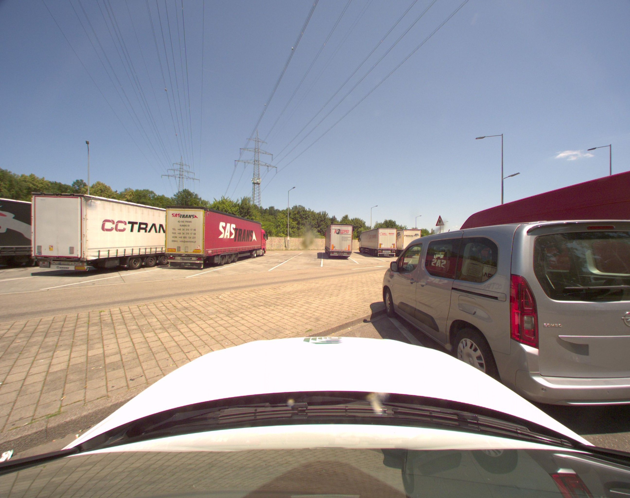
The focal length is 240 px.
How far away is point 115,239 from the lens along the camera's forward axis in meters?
13.1

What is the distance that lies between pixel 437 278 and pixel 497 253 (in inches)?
39.5

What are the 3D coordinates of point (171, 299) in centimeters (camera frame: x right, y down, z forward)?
(-384, 134, 612)

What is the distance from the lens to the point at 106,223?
12581 millimetres

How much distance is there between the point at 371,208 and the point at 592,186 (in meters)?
66.8

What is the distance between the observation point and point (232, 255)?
20.1m

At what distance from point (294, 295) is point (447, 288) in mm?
4622

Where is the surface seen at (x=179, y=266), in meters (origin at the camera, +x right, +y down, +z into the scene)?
(-9.00, 1.17, 15.15)

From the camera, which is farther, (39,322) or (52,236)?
(52,236)

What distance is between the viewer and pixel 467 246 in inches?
113

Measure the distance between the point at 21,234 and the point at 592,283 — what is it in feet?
76.1

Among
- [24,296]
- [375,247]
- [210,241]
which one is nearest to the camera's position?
[24,296]

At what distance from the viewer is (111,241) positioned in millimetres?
12904

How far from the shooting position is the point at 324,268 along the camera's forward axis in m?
16.9

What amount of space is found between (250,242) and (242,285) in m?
15.7

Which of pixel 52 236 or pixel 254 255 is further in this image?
pixel 254 255

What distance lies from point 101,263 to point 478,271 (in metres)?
16.8

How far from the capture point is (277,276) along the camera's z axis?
1237 cm

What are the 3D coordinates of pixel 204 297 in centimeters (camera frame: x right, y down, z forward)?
(-315, 135, 648)

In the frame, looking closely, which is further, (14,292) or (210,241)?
(210,241)

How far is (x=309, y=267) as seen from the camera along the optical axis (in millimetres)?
18095

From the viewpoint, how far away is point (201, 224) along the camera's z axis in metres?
14.8

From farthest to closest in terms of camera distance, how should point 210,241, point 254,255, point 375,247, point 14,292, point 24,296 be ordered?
point 375,247
point 254,255
point 210,241
point 14,292
point 24,296
